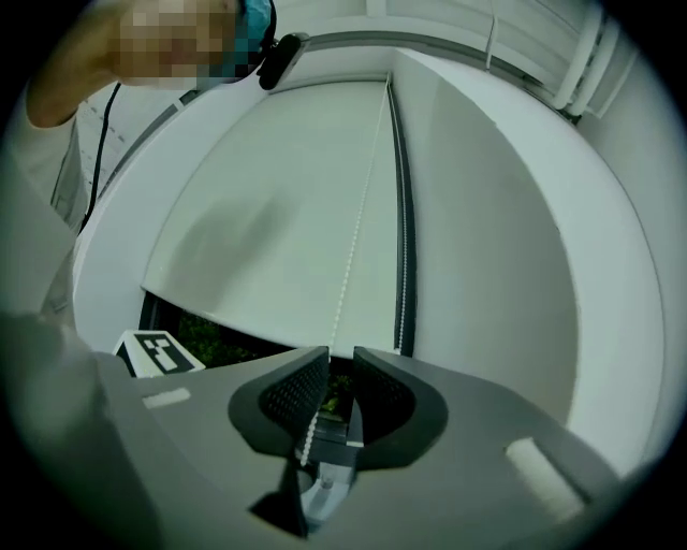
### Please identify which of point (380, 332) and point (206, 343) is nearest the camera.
It's point (380, 332).

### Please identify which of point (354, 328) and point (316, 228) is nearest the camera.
It's point (354, 328).

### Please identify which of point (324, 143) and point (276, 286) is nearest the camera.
It's point (276, 286).

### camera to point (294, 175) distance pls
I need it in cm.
About 31.3cm from the camera.

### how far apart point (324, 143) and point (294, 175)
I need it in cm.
Roughly 13.5cm.

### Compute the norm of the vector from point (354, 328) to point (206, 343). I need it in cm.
Somewhere around 95.8cm.

